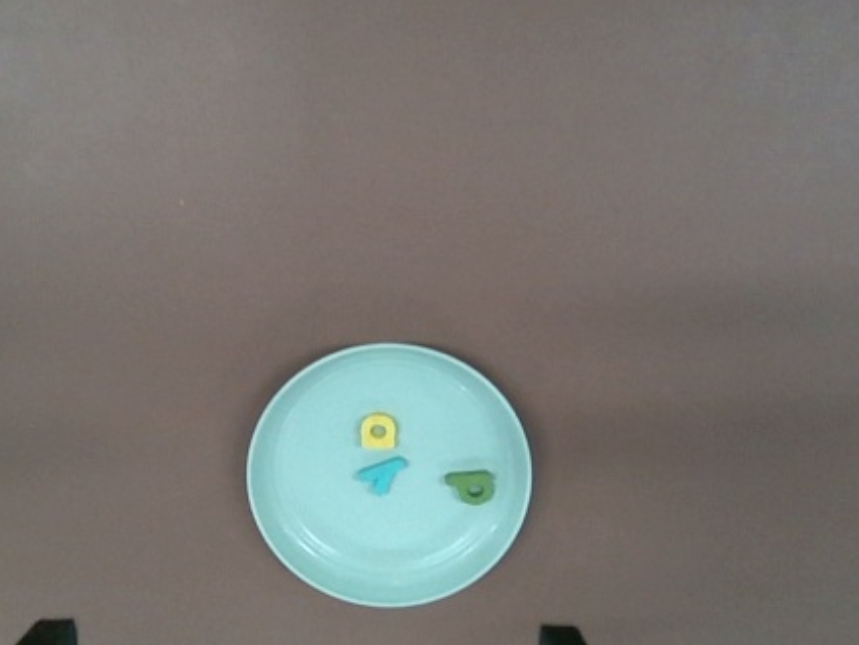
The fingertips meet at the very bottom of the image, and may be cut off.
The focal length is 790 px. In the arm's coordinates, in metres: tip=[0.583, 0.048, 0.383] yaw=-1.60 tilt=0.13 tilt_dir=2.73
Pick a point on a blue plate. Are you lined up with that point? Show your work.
Blue plate: at (391, 464)
Spot straight below the gripper: (372, 312)
Error right in the image ≈ 0.012 m
Error up in the image ≈ -0.109 m
Image right, in the arm's axes = (cos(yaw), sin(yaw)) = (cos(-1.60), sin(-1.60)) = (-0.029, -1.000)
Image up, in the arm's axes = (-sin(yaw), cos(yaw)) = (1.000, -0.029)
Move = error right · image right + error up · image up = 0.012 · (-0.029, -1.000) + (-0.109) · (1.000, -0.029) = (-0.109, -0.009) m
Target = tip + move = (0.583, 0.048) + (-0.109, -0.009) = (0.474, 0.039) m
Distance to move = √((-0.109)² + (-0.009)²) = 0.109 m
Lined up (within 0.02 m)? 0.109 ≥ 0.02, so no
